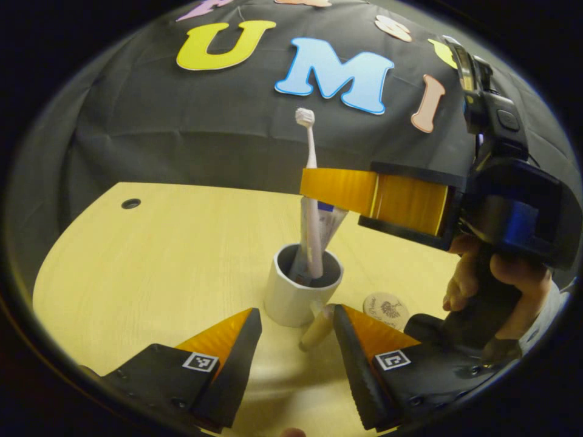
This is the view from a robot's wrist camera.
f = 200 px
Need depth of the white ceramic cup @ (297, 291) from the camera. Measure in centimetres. about 18.6 centimetres
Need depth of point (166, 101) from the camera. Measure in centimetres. about 40.4 centimetres
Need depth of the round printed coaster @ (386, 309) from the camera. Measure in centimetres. about 27.9 centimetres
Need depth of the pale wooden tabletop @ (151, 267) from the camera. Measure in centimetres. about 25.1 centimetres
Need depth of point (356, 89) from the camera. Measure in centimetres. about 47.8 centimetres
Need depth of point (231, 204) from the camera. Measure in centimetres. about 49.2 centimetres
